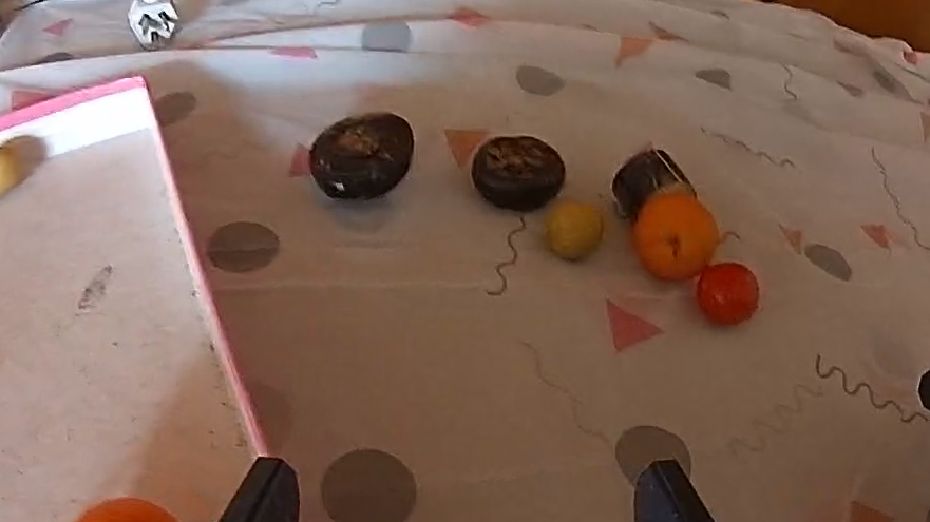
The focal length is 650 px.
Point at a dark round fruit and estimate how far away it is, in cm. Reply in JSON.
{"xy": [361, 155], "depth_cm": 27.8}
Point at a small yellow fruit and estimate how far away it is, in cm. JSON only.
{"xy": [572, 223], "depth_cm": 28.3}
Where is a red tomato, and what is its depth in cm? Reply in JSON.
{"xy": [724, 289], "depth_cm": 27.0}
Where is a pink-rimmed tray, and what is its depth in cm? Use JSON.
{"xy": [61, 317], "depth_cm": 22.1}
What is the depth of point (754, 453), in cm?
23.5
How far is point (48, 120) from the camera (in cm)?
26.9
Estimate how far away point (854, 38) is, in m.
0.527
